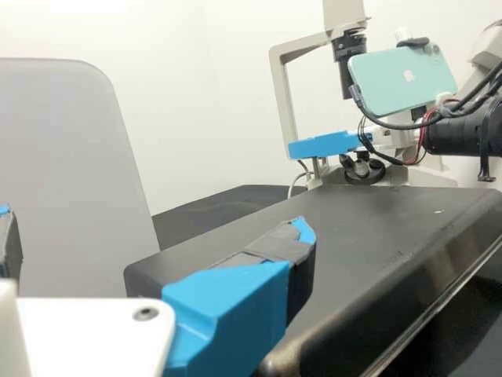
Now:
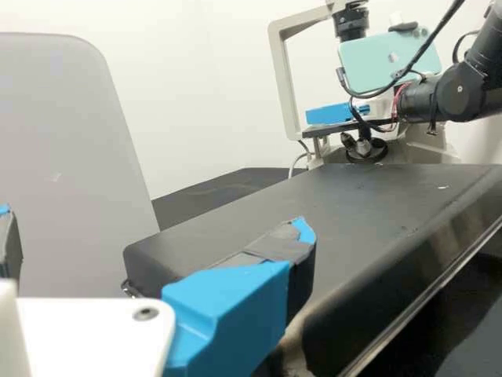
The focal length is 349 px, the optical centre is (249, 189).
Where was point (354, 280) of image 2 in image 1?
[351, 305]
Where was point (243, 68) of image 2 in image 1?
[244, 89]
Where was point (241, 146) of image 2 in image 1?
[242, 164]
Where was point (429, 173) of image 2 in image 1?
[425, 196]
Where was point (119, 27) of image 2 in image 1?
[124, 48]
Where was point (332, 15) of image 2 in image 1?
[331, 41]
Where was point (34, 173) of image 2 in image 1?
[40, 193]
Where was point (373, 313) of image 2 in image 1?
[370, 338]
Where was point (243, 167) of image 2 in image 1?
[242, 184]
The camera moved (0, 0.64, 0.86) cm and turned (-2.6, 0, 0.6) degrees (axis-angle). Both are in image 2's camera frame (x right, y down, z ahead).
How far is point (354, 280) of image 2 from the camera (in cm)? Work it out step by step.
Same point in image 1: (351, 305)
Lens distortion: small
Corrected for the turn = (351, 305) rotated by (2.6, 0, -0.6) degrees = (351, 287)
Shift in y = 287 − 280 = 7 px, too small to triangulate
Estimated depth ≈ 22.5 cm
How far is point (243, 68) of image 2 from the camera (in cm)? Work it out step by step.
Same point in image 1: (244, 89)
Lens distortion: small
Corrected for the turn = (244, 89) rotated by (2.6, 0, -0.6) degrees = (243, 72)
Shift in y = 72 − 68 = 4 px, too small to triangulate
Estimated depth ≈ 127.0 cm
